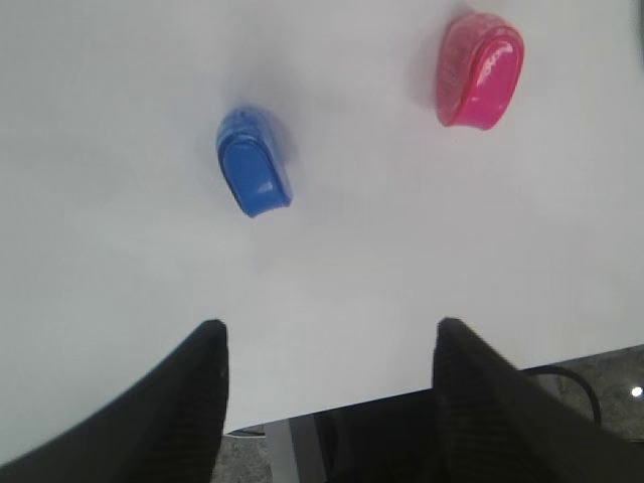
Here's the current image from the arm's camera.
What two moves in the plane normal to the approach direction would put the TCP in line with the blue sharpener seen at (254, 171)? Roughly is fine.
3 cm to the left, 3 cm up
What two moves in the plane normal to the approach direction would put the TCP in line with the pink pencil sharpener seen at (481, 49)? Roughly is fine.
5 cm to the right, 7 cm up
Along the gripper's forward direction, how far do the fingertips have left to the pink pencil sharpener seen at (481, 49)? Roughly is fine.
About 7 cm
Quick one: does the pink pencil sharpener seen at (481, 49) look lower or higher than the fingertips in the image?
Higher
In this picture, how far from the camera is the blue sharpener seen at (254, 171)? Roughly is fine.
About 17 cm
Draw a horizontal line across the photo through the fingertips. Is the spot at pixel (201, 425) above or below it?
Below
